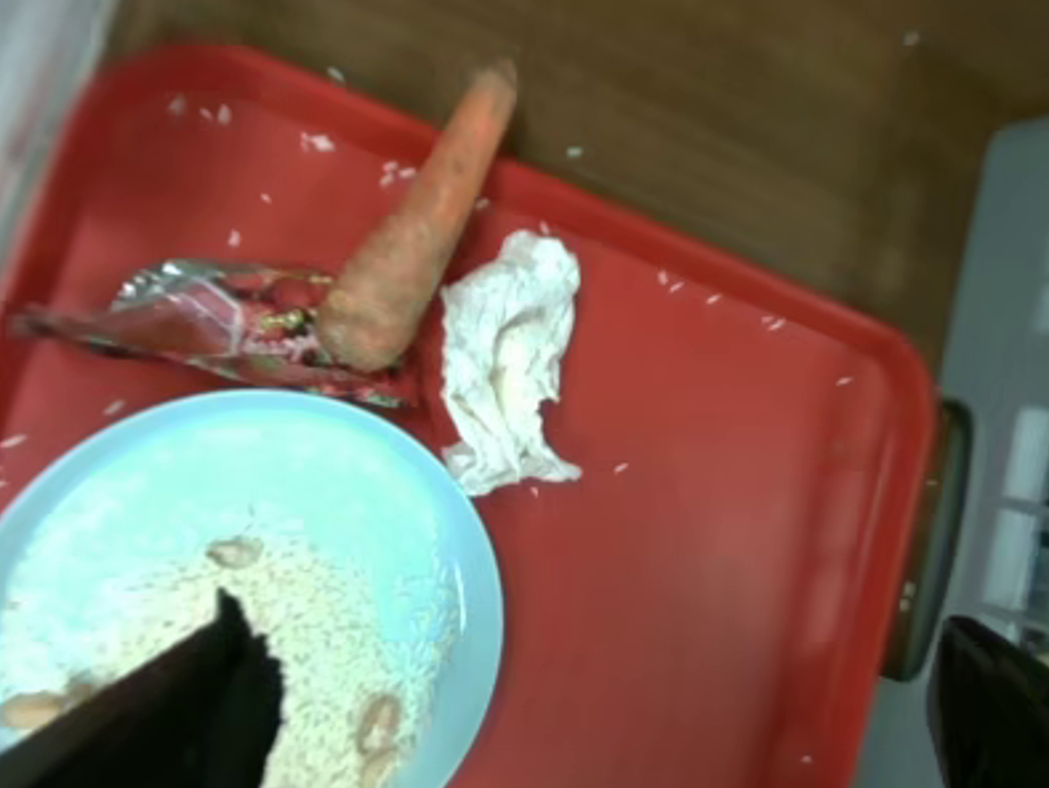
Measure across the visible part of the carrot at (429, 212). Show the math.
Actual span ≈ 12.9 cm
Endpoints: (342, 363), (514, 69)
Span in the image = sqrt((514 - 342)^2 + (363 - 69)^2) = 341 px
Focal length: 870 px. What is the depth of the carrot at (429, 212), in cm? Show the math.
Distance = focal length * actual span / span in the image = 870 * 12.9 / 341 = 32.9 cm
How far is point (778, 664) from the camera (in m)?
0.421
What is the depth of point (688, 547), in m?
0.400
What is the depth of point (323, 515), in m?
0.326
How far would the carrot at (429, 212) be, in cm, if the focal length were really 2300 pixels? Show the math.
Distance = focal length * actual span / span in the image = 2300 * 12.9 / 341 = 87.0 cm
